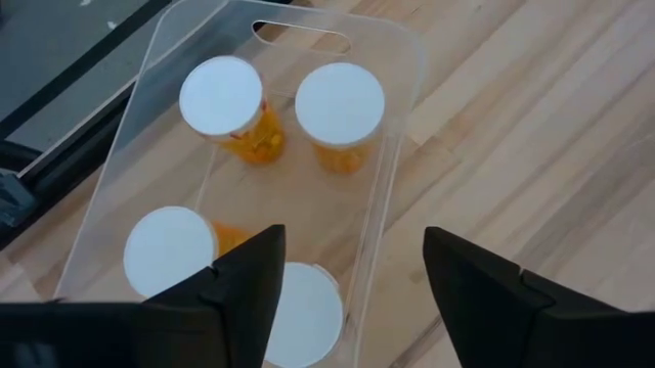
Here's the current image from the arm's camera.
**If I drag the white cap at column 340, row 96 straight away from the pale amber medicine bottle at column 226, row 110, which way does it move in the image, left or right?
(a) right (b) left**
(a)

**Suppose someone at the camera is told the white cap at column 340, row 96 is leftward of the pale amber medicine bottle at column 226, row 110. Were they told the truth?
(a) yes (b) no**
(b)

